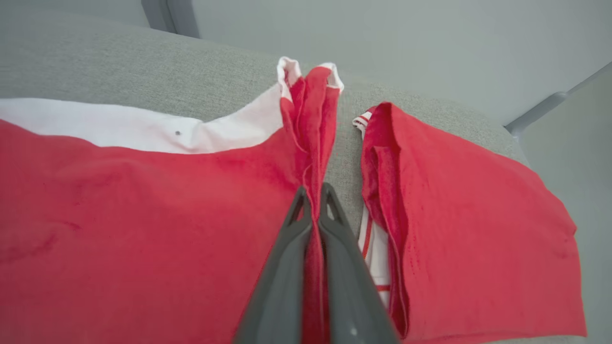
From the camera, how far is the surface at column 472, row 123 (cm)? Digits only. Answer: 28.6
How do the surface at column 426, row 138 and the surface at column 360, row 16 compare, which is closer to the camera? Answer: surface at column 426, row 138
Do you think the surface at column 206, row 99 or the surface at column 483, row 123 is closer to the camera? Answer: surface at column 206, row 99
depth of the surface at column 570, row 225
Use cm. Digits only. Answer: 20.1
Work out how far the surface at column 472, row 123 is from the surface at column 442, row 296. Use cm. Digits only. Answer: 23.4
